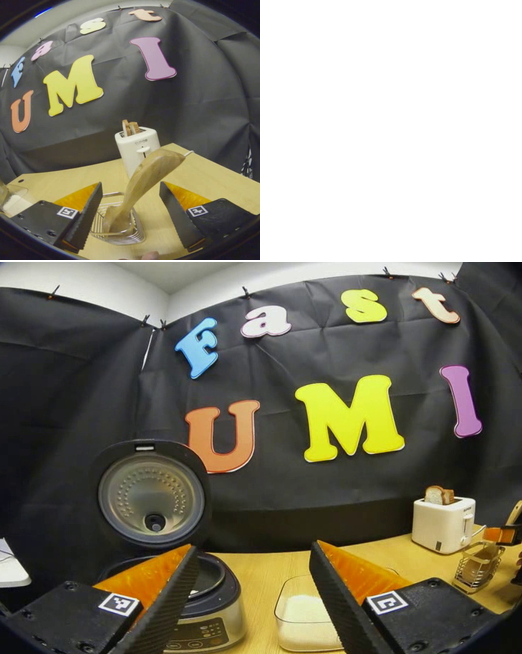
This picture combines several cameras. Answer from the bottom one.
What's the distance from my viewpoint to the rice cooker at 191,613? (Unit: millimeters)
191 millimeters.
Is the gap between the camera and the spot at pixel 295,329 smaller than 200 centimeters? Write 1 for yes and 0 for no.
1
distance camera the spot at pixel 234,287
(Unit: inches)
46.6 inches.
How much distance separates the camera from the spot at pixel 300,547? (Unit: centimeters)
73.6 centimeters.
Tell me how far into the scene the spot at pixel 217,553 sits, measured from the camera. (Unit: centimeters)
79.9 centimeters.
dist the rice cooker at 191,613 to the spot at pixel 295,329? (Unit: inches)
39.9 inches.
